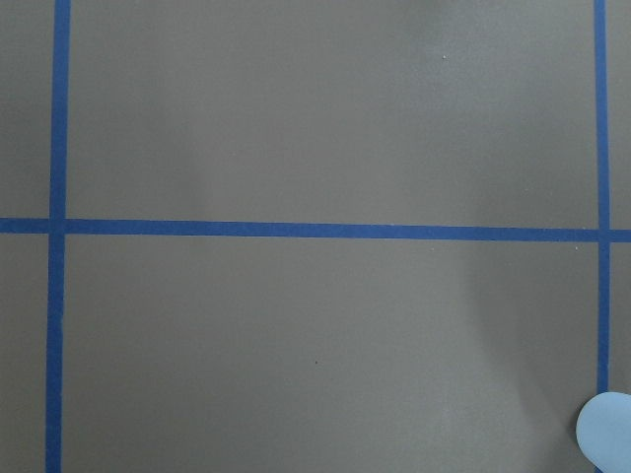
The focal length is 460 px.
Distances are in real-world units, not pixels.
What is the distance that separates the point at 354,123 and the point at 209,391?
0.215 m

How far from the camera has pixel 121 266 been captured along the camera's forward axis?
30.9cm

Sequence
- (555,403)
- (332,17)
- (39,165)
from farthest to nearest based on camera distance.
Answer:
(555,403), (332,17), (39,165)

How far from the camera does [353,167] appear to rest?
0.331 m

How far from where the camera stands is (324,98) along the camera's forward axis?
0.328 m

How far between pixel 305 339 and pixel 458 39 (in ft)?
0.817

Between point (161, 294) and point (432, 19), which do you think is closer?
point (161, 294)

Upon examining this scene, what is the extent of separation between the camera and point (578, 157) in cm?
35.5

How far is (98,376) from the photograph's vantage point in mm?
306

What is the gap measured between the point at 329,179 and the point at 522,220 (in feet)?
0.495

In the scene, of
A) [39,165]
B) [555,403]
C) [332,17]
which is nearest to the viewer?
[39,165]

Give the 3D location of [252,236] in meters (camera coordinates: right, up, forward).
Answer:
(-0.044, 0.002, 0.321)

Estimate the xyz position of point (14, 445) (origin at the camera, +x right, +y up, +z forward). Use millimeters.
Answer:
(-198, -137, 299)

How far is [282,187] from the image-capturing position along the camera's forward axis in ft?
1.062

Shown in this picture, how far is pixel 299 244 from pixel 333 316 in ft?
0.189

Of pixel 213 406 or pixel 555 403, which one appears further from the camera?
pixel 555 403

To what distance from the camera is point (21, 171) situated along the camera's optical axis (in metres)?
0.300

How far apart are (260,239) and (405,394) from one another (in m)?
0.155

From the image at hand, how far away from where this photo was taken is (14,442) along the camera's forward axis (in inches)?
11.77

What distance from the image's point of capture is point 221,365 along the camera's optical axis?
0.317 metres

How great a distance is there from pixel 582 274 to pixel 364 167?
7.52 inches

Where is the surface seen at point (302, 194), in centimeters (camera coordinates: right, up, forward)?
(-0.9, 3.1, 32.6)
